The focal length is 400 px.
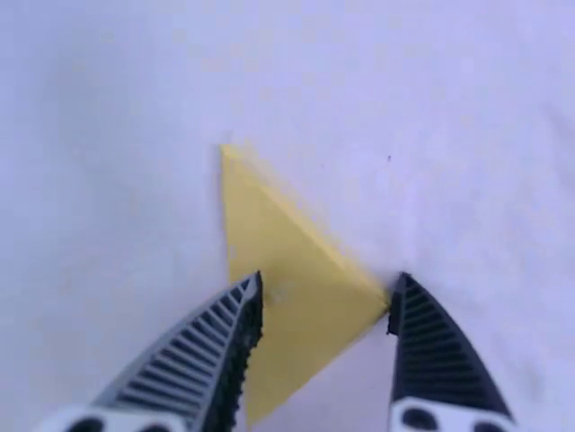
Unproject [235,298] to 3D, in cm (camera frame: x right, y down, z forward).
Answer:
(-1.4, 2.3, 11.1)

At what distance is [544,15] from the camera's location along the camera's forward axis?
3.67 inches

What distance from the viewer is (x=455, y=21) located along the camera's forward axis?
99mm

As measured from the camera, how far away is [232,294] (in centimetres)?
11.0

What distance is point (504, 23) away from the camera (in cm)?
9.6

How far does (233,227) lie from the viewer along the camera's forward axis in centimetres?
13.5

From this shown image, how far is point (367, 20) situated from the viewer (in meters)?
0.10

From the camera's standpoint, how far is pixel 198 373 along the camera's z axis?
8.8cm

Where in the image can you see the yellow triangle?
(287, 271)

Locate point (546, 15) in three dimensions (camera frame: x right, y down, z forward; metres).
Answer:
(0.060, -0.046, 0.093)

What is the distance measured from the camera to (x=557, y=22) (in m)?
0.09

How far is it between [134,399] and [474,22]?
0.373 ft
